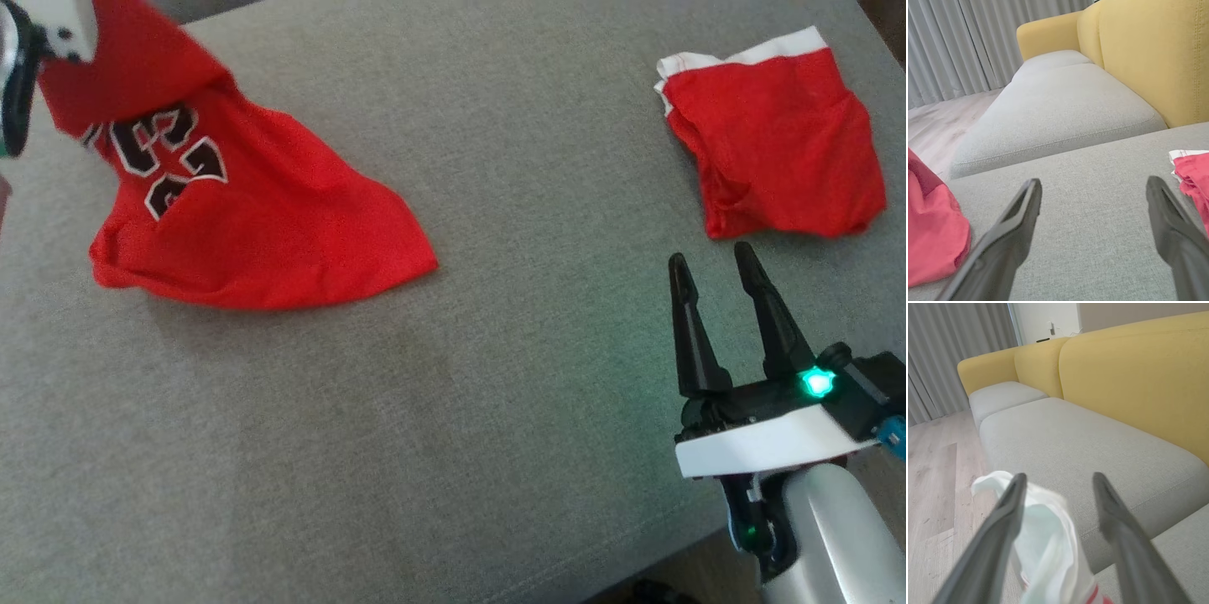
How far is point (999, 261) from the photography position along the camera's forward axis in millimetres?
74

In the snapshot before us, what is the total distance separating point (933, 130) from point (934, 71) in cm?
154.0

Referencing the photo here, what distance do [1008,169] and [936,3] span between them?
359.0 centimetres

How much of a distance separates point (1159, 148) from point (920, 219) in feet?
1.063

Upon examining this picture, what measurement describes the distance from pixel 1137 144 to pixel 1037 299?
0.288 m

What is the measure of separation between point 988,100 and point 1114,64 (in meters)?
2.041

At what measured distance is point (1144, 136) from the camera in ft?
1.471

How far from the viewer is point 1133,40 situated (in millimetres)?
851

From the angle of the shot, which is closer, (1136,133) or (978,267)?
(978,267)

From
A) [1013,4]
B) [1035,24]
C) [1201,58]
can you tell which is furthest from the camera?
[1013,4]

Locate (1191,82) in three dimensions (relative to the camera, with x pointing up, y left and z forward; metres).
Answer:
(0.147, -0.287, 0.545)

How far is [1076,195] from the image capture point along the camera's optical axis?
12.24 inches

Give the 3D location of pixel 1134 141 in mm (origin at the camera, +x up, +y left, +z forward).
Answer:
(16, -129, 435)

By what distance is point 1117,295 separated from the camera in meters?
0.188

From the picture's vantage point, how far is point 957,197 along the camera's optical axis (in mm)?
382

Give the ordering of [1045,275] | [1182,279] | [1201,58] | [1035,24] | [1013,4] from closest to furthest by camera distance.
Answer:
[1182,279] → [1045,275] → [1201,58] → [1035,24] → [1013,4]

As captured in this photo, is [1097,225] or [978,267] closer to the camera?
[978,267]

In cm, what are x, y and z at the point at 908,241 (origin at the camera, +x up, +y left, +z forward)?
(-9.7, 15.8, 29.0)

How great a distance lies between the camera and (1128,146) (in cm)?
41.6

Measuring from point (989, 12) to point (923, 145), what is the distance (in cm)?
208.2

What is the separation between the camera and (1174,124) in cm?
63.5

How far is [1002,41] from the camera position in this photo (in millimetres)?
3466

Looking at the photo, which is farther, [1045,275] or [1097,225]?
[1097,225]
